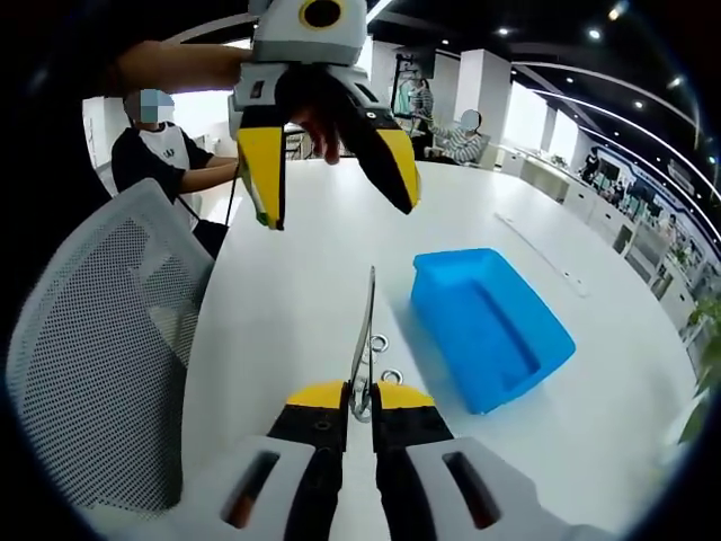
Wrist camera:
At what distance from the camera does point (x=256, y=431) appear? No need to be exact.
14 centimetres
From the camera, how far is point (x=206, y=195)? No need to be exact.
233 centimetres
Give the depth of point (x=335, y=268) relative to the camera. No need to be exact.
30 centimetres
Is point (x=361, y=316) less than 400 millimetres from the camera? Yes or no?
yes
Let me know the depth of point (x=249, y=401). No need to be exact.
16 centimetres
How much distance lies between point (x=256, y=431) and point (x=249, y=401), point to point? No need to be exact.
3 centimetres
